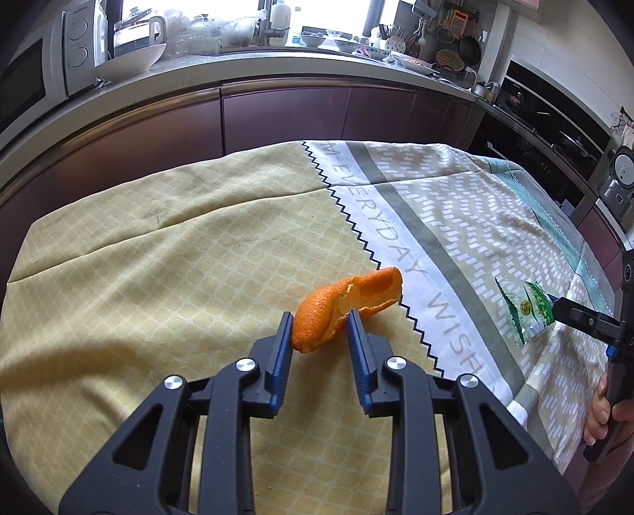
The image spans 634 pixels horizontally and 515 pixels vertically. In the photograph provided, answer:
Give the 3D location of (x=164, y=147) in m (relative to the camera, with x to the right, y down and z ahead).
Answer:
(-0.282, -0.199, 0.346)

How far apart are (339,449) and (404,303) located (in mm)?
102

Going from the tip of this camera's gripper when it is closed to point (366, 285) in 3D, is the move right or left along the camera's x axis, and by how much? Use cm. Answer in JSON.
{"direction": "right", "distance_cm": 2.7}

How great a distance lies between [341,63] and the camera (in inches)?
17.34

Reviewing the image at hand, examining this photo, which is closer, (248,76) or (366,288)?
(366,288)

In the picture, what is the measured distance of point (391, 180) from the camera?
0.25 m

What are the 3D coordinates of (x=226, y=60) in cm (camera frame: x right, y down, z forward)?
(-16.4, -34.7, 30.4)

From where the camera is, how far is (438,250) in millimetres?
193

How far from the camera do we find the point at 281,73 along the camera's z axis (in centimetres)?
39.0

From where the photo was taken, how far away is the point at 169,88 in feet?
0.91

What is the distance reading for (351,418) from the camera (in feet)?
0.35

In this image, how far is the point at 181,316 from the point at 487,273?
0.808 ft

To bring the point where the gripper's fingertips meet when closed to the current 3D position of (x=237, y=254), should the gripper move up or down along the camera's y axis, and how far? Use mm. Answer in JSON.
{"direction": "up", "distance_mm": 36}

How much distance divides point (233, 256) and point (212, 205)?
54 millimetres

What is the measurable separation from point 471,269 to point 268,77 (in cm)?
47.8

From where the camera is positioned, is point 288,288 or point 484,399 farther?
point 288,288

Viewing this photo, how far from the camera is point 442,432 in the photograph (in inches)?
3.94

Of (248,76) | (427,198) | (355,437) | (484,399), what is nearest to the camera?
(484,399)

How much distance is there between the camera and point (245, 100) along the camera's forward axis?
389 mm

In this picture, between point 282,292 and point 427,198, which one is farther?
point 427,198

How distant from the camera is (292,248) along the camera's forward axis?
6.65 inches

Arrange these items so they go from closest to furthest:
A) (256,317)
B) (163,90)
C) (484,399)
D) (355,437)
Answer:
(484,399) < (355,437) < (256,317) < (163,90)

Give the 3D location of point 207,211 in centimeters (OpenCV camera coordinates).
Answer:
(-8.9, -3.6, 17.7)

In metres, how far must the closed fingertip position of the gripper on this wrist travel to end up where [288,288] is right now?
0.03

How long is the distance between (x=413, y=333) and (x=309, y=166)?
6.89 inches

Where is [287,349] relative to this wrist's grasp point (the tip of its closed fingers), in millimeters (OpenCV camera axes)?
(-13, 3, -37)

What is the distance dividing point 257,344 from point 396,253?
0.13 m
